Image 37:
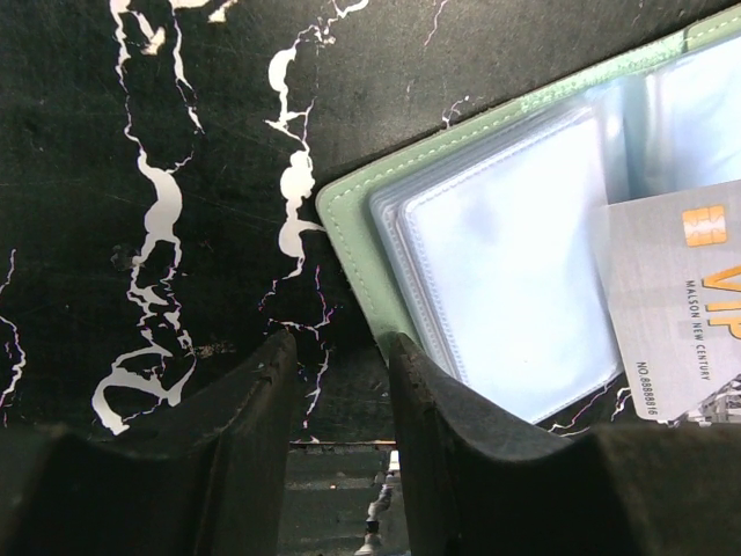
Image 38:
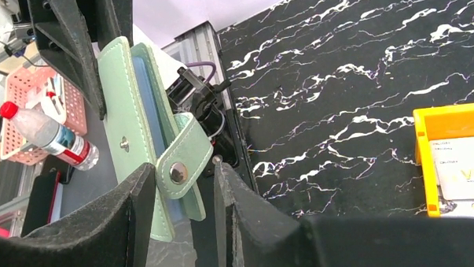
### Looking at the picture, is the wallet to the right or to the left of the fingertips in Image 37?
right

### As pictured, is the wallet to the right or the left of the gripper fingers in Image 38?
left

